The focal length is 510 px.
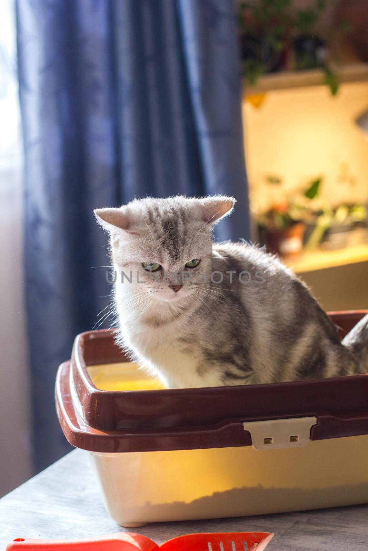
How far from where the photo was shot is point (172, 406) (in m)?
0.64

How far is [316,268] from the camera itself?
202 cm

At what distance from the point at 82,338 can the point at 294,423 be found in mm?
475

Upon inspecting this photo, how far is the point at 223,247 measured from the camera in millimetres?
1033

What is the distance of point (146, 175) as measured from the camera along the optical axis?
64.6 inches

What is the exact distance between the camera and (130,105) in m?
1.57

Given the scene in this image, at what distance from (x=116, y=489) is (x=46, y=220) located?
99 cm

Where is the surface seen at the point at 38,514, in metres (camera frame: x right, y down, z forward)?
(-0.21, 0.35, 0.75)

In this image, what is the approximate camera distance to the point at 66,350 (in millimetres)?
1582

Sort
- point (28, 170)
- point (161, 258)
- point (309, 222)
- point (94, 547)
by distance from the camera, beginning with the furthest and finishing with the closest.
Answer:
point (309, 222) > point (28, 170) > point (161, 258) > point (94, 547)

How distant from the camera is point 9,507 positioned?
0.76m

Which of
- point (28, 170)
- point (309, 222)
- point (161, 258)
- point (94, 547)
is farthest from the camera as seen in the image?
point (309, 222)

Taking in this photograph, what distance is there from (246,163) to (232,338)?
1036 millimetres

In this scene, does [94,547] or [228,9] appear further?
[228,9]

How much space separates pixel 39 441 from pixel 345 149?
1990 millimetres

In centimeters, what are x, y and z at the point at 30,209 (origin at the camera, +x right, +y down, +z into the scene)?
(-46, -20, 152)

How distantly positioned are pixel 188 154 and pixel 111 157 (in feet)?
0.96

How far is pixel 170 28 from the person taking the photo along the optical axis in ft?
5.36

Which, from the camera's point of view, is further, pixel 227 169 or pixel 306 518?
pixel 227 169

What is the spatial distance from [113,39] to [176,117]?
0.30m

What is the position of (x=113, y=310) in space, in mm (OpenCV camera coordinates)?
(-141, 69, 1014)

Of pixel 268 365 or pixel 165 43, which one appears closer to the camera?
pixel 268 365

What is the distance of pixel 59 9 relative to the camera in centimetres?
146
